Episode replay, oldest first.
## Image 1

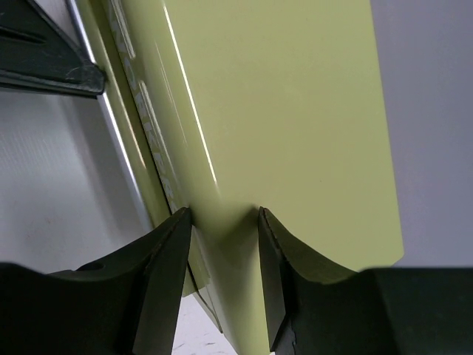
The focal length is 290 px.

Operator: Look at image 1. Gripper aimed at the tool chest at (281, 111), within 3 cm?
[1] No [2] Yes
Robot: 1
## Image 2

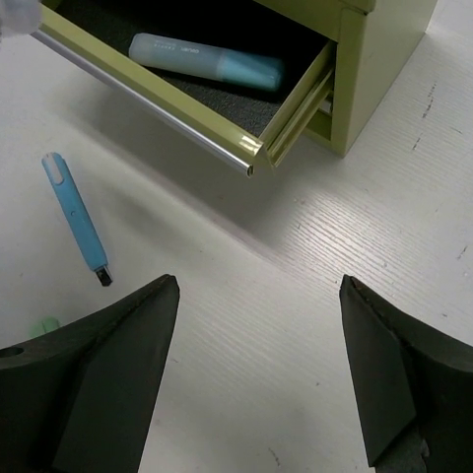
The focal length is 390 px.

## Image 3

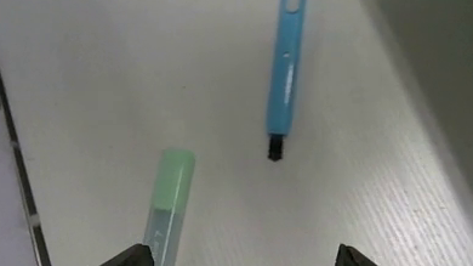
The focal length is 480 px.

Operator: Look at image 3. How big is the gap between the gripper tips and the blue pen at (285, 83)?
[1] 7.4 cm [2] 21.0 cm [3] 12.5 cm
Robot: 2
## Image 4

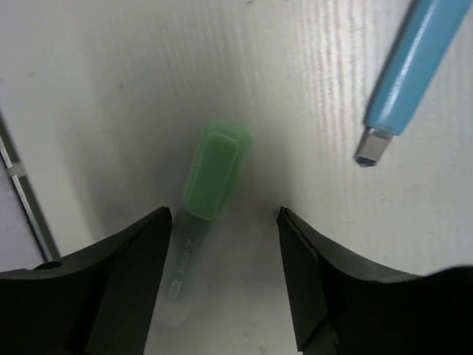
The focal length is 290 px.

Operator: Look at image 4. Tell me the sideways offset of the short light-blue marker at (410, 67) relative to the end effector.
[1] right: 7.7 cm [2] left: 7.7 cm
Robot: 1
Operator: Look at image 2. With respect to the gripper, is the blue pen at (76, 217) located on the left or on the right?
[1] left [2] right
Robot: 1
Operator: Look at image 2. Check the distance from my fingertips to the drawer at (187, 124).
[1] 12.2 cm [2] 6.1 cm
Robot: 1
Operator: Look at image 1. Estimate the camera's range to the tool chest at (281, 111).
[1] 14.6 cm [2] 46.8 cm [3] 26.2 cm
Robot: 1
